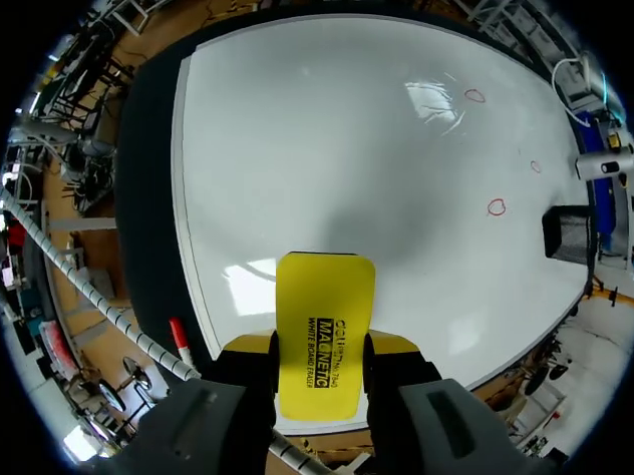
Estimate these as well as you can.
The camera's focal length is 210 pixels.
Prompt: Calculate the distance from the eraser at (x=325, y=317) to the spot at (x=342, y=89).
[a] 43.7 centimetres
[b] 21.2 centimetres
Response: [b]

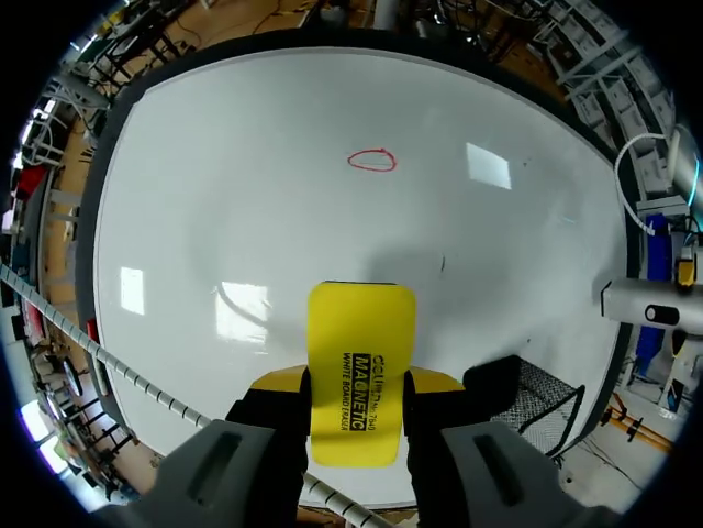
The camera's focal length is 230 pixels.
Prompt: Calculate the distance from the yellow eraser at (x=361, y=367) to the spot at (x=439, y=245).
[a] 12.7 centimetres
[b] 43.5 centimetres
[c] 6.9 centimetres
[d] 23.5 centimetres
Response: [a]

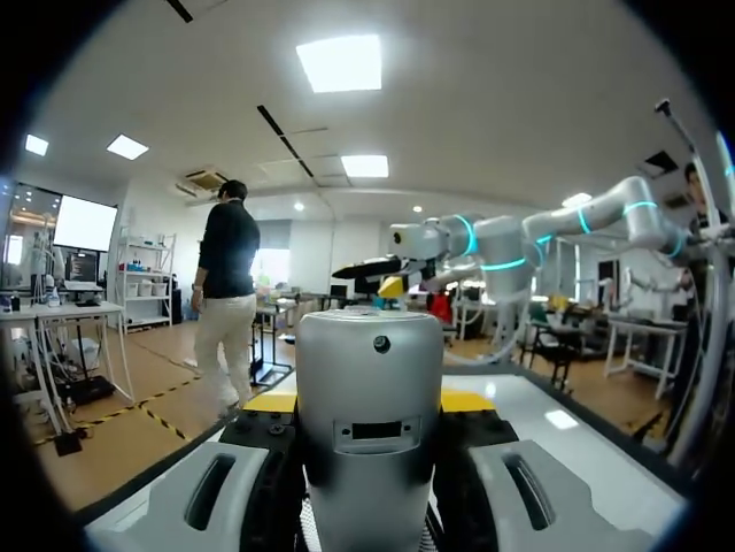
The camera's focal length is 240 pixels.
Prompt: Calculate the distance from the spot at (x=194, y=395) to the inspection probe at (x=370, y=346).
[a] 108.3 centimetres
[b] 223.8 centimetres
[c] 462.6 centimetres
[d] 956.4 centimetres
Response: [b]

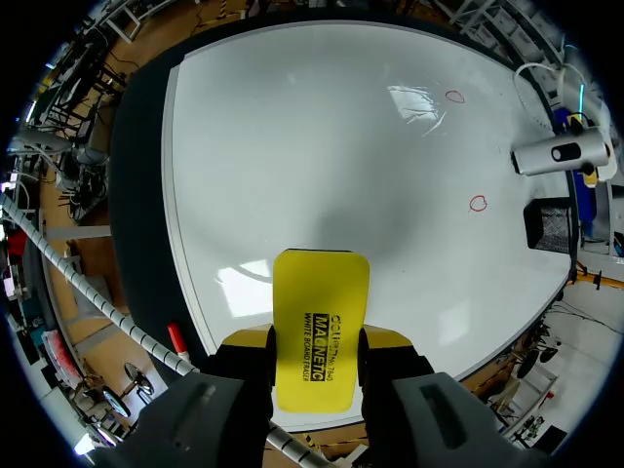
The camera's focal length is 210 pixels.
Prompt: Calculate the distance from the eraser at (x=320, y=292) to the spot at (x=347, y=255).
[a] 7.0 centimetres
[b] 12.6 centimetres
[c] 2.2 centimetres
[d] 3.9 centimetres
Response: [c]

